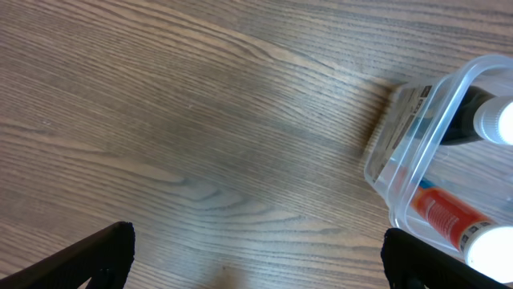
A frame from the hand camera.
> Need the left-right offset of the round white cap at <494, 113> wrt the fingertips.
right 14 centimetres
> In the wrist cam view, is the round white cap at <494, 113> up or down from where the gripper points, and by how much?
up 2 centimetres
